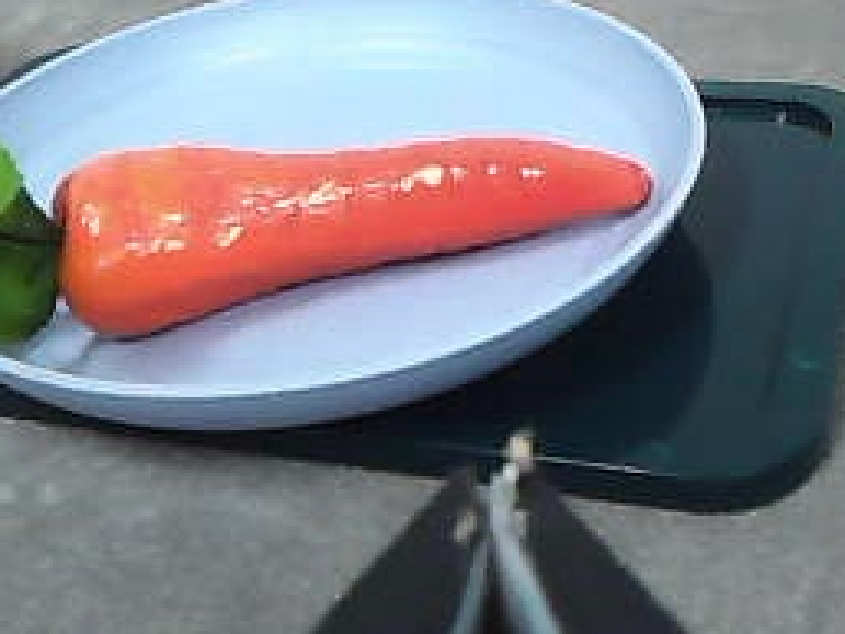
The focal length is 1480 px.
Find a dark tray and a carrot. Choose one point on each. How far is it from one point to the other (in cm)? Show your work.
Dark tray: at (698, 392), depth ≈ 31.8 cm
Carrot: at (179, 228), depth ≈ 32.8 cm
Difference across the image ≈ 11.9 cm
Depth difference = 32.8 - 31.8 = 1.0 cm
Total distance = √(difference across the image² + depth difference²) = √(11.9² + 1.0²) = 11.9 cm
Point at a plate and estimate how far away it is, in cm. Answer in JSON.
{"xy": [369, 60], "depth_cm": 43.6}
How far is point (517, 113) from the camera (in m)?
0.41
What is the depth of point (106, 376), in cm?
33.8
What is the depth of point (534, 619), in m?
0.10
